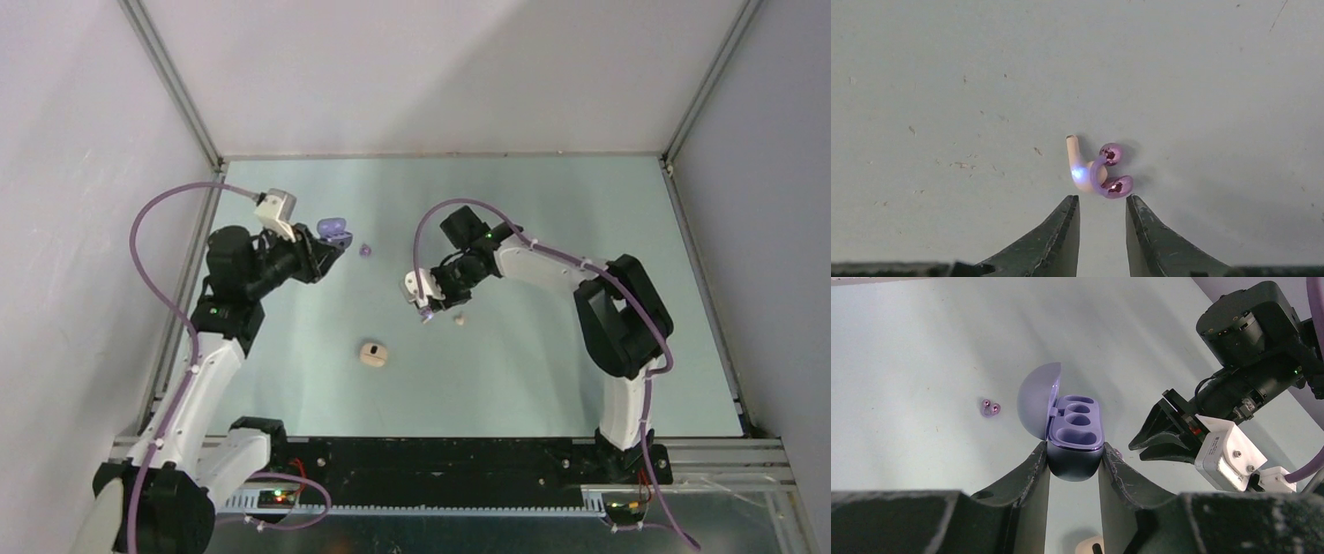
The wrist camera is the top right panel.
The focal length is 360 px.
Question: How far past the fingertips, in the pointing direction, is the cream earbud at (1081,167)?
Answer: 1.4 in

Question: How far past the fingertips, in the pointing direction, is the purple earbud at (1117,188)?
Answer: 1.1 in

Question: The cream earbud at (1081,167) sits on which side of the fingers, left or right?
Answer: left

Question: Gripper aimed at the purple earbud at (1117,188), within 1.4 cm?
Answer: no

